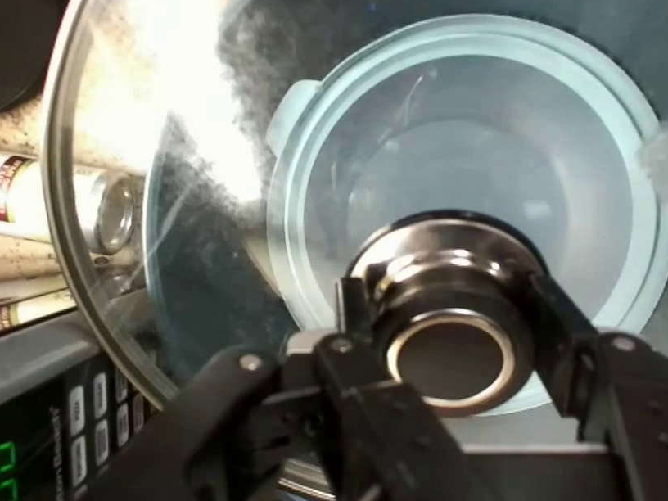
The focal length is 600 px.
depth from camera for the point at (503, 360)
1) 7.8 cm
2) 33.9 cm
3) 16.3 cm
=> 3
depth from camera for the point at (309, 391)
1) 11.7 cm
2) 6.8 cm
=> 1
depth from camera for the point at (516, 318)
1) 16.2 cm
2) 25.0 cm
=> 1
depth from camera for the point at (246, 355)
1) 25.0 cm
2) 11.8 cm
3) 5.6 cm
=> 2
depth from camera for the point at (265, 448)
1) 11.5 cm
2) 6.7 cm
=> 1
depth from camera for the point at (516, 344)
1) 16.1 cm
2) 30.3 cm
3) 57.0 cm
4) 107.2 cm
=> 1
